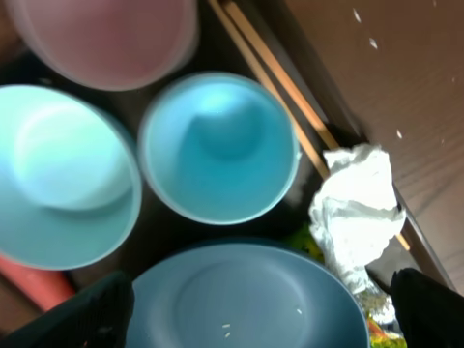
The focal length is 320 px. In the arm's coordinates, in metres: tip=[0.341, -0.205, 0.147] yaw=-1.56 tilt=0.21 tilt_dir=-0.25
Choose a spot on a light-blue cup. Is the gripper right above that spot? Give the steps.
Light-blue cup: pixel (218, 140)
Spot straight below the gripper: (254, 202)
Gap right in the image ≈ -0.024 m
Gap up in the image ≈ 0.023 m
Image right, in the arm's axes = (cos(yaw), sin(yaw)) = (cos(-1.56), sin(-1.56)) = (0.011, -1.000)
Image up, in the arm's axes = (-sin(yaw), cos(yaw)) = (1.000, 0.011)
Move = gap right * image right + gap up * image up = -0.024 * (0.011, -1.000) + 0.023 * (1.000, 0.011) = (0.023, 0.024) m
Goal = tip + move = (0.341, -0.205) + (0.023, 0.024) = (0.364, -0.181) m
Length of the move = sqrt(0.023^2 + 0.024^2) = 0.033 m
Lined up (within 0.02 m)? 0.033 >= 0.02, so no
